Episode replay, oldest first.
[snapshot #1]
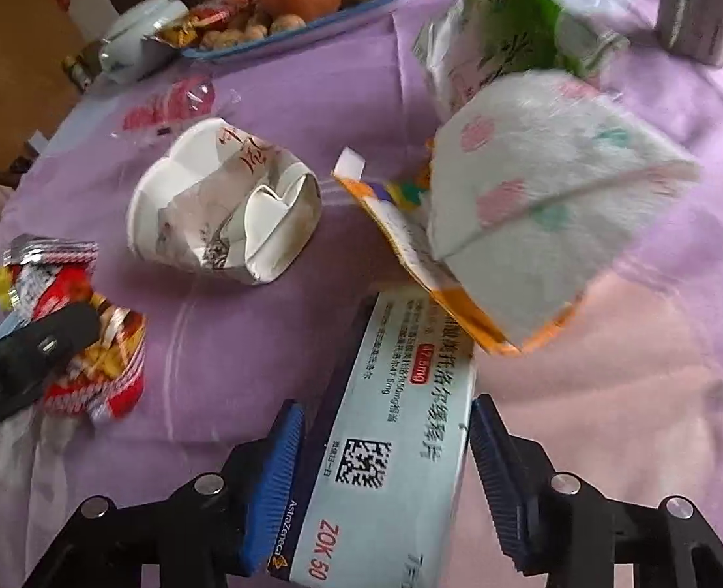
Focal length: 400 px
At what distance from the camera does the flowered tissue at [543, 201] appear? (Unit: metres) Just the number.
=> 0.100
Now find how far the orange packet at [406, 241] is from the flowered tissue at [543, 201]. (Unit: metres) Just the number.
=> 0.048
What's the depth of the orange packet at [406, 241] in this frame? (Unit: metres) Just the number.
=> 0.133
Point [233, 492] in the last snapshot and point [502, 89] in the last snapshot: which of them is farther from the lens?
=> point [502, 89] in the last snapshot
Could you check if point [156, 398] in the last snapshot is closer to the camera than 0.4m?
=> Yes
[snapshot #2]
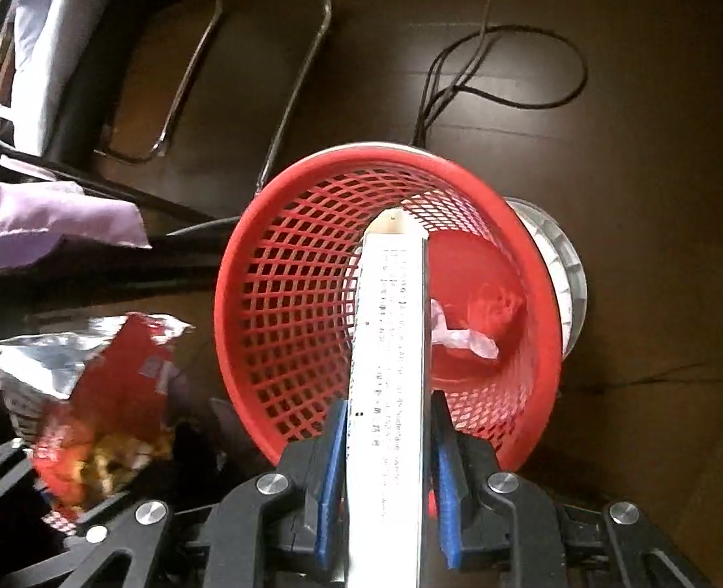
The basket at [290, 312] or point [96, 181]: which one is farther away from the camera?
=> point [96, 181]
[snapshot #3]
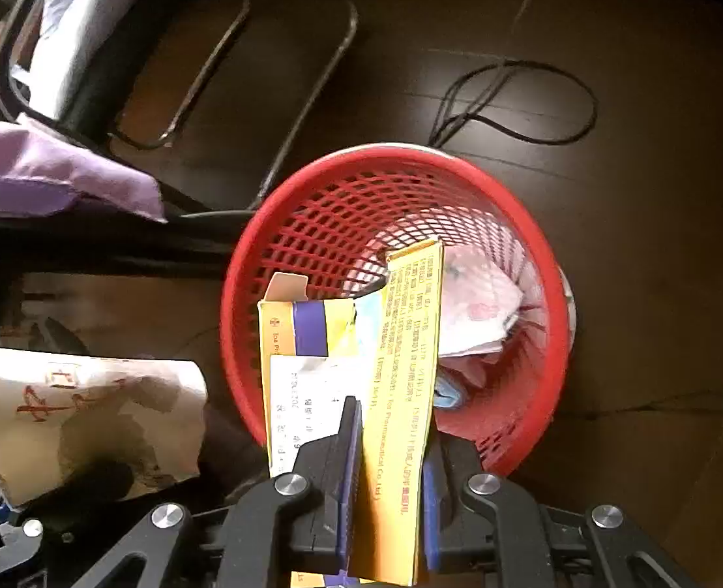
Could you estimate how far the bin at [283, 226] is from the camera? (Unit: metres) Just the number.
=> 0.256
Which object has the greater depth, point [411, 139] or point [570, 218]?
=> point [411, 139]
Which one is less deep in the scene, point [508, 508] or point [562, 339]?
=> point [508, 508]
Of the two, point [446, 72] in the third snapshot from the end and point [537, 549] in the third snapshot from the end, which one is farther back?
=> point [446, 72] in the third snapshot from the end
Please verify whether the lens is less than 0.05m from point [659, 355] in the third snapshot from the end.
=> No
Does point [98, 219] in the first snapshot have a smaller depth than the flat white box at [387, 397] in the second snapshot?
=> No
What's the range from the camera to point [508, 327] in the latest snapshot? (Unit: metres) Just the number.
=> 0.268
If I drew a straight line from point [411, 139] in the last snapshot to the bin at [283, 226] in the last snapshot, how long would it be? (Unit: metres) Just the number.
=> 0.473
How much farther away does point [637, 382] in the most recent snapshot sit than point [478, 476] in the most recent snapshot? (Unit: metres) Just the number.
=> 0.396
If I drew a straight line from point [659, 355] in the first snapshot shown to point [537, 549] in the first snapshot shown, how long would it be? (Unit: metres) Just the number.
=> 0.100
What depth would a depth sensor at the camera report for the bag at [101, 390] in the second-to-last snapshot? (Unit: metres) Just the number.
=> 0.117
